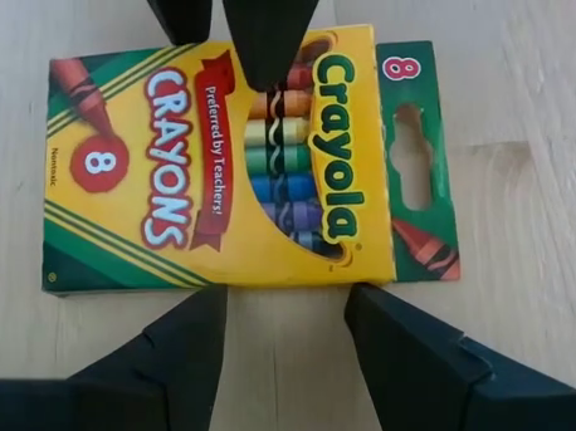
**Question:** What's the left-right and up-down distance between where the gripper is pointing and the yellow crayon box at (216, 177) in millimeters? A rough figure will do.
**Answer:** left: 19 millimetres, up: 32 millimetres

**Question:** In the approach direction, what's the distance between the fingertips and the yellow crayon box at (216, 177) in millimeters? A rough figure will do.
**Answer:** 7 millimetres

